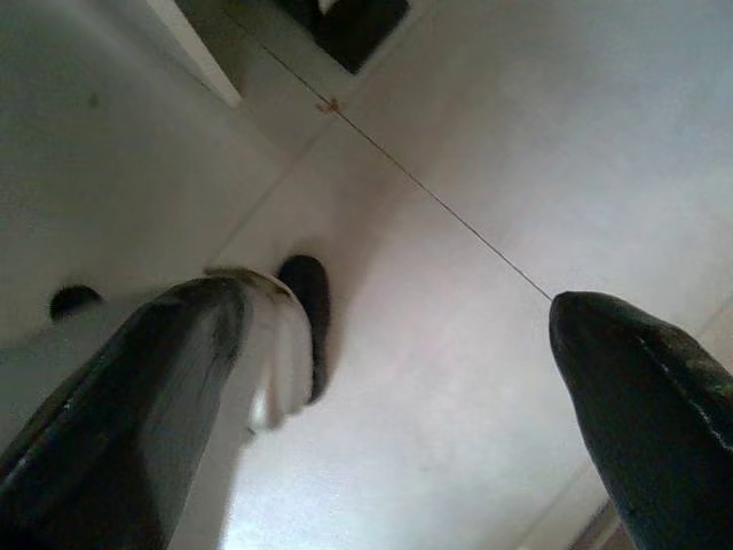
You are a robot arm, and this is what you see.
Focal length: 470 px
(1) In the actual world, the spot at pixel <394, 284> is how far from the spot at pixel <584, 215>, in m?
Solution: About 0.269 metres
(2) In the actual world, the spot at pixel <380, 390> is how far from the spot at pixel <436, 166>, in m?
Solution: About 0.306 metres
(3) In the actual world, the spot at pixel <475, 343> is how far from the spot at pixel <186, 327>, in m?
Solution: About 0.583 metres
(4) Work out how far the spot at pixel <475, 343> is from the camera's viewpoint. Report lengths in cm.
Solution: About 62.4 centimetres
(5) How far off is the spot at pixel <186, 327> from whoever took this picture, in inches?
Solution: About 2.9 inches
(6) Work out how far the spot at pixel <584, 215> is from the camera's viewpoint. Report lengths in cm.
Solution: About 61.6 centimetres
